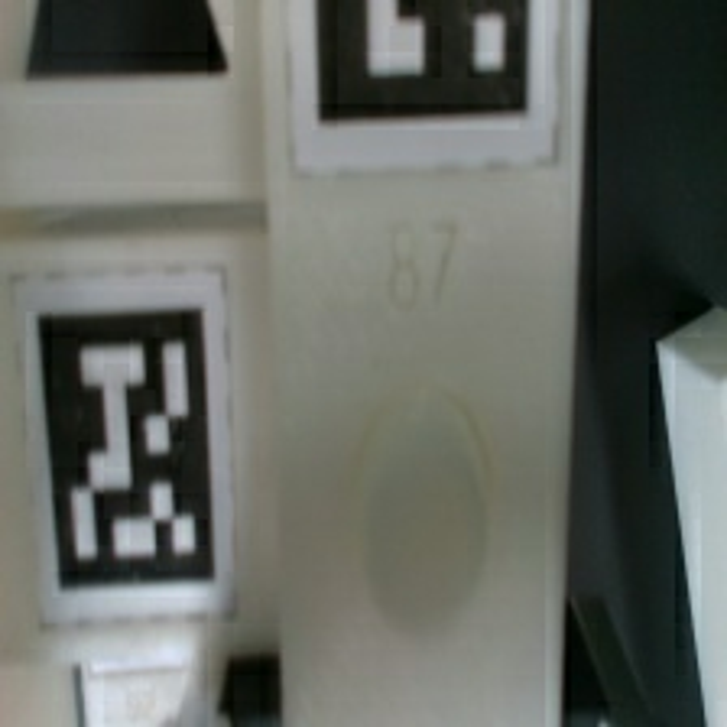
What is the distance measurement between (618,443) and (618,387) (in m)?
0.01

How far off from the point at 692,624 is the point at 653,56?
0.354ft

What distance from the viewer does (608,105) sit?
15.8 centimetres

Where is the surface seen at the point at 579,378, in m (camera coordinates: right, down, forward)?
(0.069, 0.004, 0.167)

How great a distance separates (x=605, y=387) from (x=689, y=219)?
0.128 ft

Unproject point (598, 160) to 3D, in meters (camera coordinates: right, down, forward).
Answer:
(0.071, -0.034, 0.159)

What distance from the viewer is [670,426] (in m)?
0.17

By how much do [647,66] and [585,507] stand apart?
81mm

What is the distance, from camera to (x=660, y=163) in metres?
0.16

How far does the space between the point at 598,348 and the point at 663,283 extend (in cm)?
2.3

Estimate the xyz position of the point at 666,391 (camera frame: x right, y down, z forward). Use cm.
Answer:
(9.6, 0.6, 16.6)

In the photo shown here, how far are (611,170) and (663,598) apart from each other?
0.281 ft

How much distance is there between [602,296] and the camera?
164 millimetres

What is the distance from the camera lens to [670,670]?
18.1 cm

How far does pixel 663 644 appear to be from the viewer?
179mm

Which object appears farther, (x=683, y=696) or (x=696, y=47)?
(x=683, y=696)

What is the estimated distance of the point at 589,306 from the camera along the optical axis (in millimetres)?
165

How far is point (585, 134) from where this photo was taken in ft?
0.52

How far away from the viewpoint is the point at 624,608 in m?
0.18
